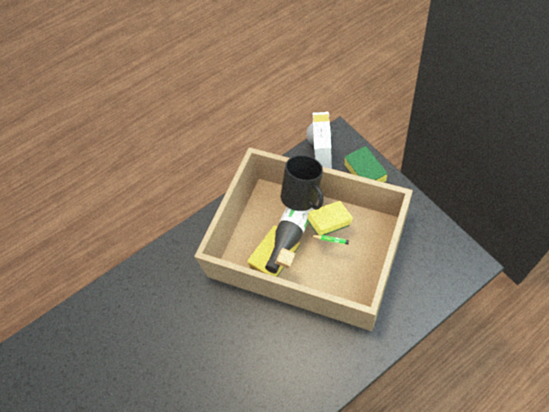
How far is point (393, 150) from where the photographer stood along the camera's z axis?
6.761 ft

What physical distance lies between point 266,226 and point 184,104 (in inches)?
49.99

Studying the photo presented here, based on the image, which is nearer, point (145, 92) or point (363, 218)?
point (363, 218)

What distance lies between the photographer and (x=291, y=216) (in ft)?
3.715

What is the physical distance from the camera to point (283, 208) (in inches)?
49.21

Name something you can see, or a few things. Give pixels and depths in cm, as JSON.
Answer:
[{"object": "mug", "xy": [299, 189], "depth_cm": 107.4}, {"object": "block", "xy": [285, 258], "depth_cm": 105.7}, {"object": "sponge", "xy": [329, 218], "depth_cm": 112.0}]

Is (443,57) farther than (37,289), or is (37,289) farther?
(37,289)

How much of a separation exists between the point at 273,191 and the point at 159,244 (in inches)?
12.16

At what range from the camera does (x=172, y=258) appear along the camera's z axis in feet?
4.011

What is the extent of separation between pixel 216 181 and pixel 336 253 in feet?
3.341

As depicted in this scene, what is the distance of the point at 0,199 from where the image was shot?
7.146 feet

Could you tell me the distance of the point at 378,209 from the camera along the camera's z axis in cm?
120.3

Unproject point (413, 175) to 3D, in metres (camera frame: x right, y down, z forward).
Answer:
(0.537, -0.118, 1.893)

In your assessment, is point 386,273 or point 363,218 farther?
point 363,218

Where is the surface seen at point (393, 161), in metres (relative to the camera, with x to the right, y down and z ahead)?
(0.491, -0.184, 2.033)

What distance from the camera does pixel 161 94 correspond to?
236.7 centimetres

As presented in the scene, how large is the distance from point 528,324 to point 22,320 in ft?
5.912

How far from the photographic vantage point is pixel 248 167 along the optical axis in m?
1.211
